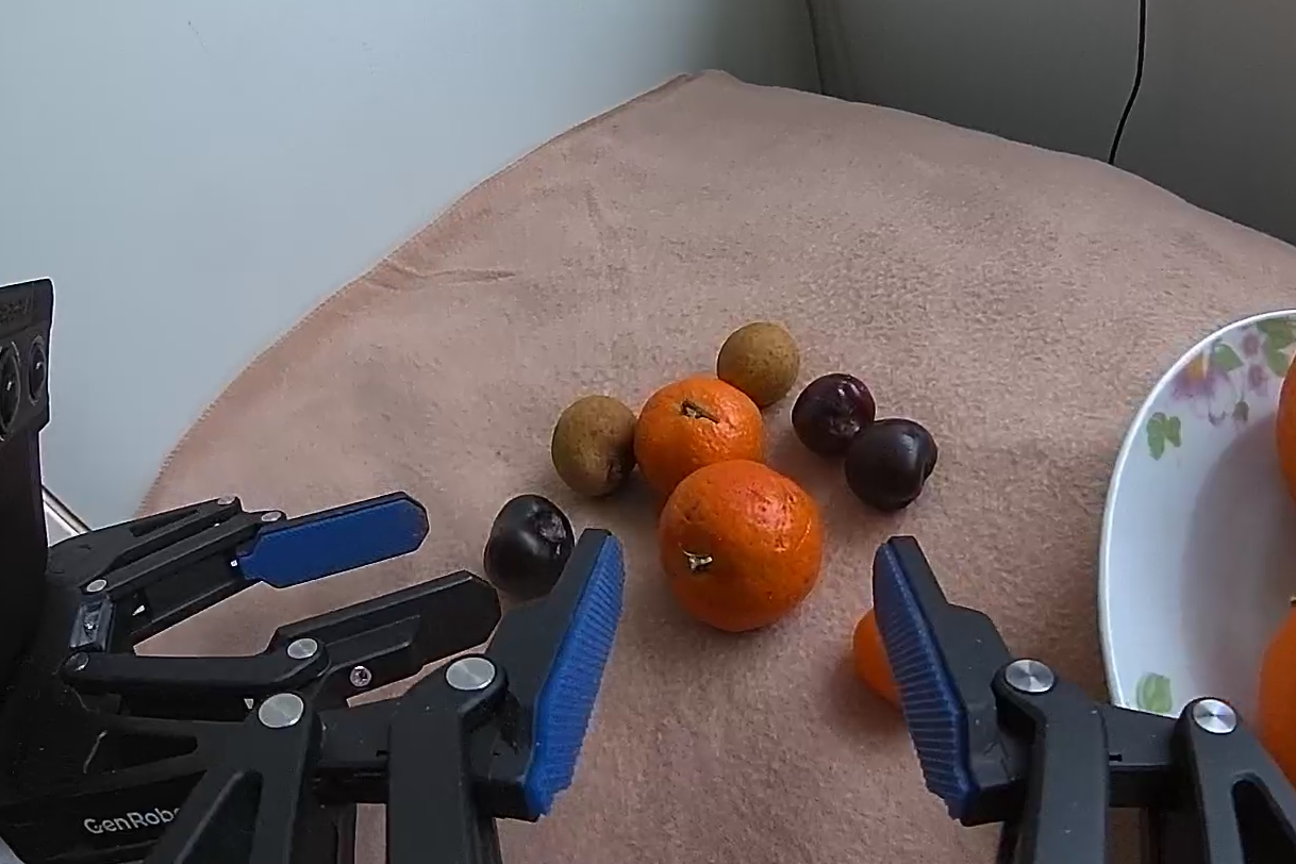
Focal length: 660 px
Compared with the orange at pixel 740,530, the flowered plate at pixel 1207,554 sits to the right in the photo.
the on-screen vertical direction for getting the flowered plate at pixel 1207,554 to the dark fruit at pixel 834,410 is up
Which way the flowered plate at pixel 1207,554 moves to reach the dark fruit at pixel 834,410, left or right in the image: left.
